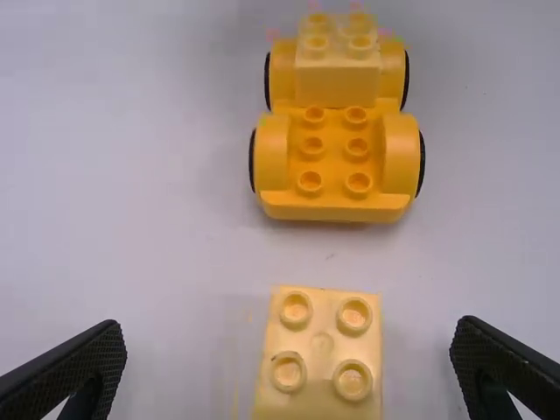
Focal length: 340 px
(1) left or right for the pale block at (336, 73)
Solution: right
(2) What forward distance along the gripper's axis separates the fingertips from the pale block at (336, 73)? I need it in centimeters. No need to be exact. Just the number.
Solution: 7
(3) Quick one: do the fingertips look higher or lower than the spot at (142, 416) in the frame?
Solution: higher
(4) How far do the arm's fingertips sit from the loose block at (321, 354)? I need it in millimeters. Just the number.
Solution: 10
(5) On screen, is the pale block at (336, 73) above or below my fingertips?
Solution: above
